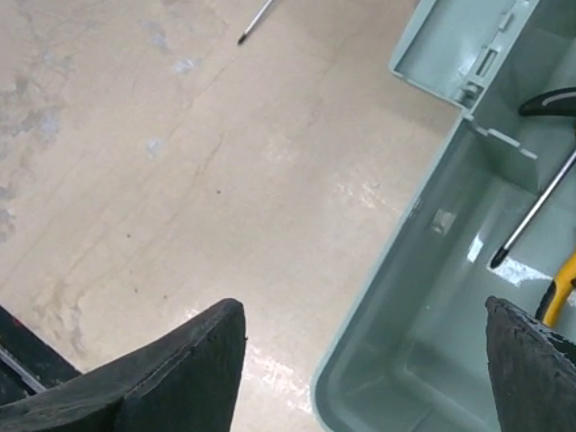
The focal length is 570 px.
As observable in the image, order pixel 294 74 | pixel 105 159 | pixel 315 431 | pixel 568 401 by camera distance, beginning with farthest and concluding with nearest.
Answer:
pixel 105 159
pixel 294 74
pixel 315 431
pixel 568 401

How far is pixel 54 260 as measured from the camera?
49.4 centimetres

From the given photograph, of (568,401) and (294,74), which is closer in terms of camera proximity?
(568,401)

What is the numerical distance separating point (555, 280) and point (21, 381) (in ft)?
1.378

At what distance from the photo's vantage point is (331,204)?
1.319ft

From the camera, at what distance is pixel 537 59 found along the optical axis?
0.299 metres

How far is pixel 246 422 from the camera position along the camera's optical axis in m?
0.407

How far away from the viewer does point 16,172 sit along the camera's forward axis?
524mm

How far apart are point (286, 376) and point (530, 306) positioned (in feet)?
0.563

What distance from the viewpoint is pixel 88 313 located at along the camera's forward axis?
1.554 feet

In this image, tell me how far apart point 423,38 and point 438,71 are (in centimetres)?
2.0

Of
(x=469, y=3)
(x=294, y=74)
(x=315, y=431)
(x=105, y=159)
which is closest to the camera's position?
(x=469, y=3)

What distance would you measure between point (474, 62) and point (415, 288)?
130 mm

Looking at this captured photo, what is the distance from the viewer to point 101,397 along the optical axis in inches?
3.32

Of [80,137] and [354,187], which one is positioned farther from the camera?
[80,137]

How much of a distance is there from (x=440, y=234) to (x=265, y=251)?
143 mm

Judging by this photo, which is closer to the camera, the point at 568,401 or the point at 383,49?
the point at 568,401

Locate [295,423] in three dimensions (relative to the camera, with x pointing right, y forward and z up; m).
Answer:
(0.007, 0.392, -0.142)

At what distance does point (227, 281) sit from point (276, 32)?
19.2 cm

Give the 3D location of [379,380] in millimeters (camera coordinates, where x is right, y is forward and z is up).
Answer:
(55, 332, -97)

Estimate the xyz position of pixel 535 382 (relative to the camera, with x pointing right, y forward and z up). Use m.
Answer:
(0.045, 0.098, -0.030)

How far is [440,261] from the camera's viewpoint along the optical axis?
0.345 m

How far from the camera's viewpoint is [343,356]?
11.05 inches
